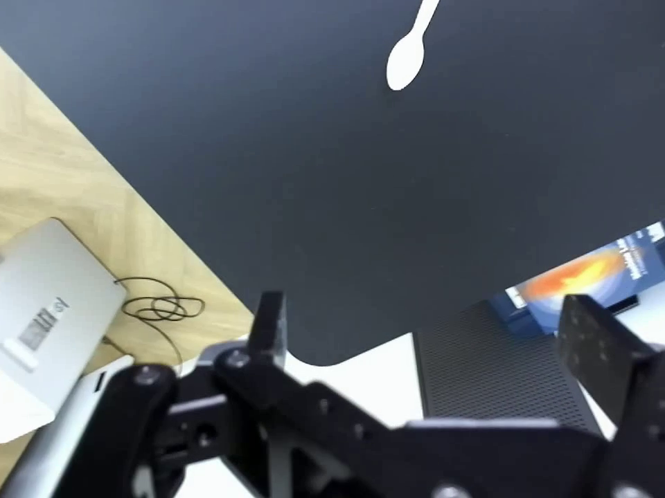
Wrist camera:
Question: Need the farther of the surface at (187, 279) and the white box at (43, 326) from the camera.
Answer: The surface at (187, 279), by depth.

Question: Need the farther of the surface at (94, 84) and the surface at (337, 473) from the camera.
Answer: The surface at (94, 84), by depth.

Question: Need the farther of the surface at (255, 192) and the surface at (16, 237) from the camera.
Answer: The surface at (16, 237), by depth.

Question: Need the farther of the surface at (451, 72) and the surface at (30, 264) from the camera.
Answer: The surface at (30, 264), by depth.

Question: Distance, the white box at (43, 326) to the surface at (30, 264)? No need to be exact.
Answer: About 183 mm apart.

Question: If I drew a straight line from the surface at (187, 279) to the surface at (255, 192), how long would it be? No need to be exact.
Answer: Somewhere around 1172 mm.

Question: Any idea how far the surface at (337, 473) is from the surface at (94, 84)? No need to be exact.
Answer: Around 565 mm, point to point.

